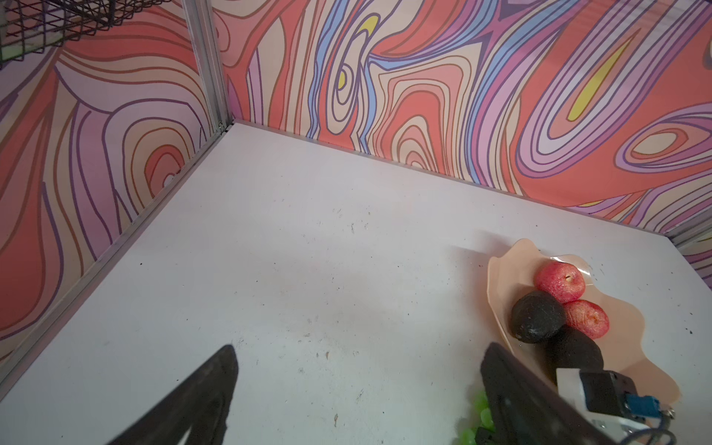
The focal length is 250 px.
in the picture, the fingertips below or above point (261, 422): Above
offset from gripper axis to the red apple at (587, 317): Right: 341 mm, down: 198 mm
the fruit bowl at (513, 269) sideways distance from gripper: Right: 267 mm
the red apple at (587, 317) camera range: 366 mm
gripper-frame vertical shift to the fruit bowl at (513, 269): Down: 173 mm
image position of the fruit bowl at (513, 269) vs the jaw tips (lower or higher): Higher
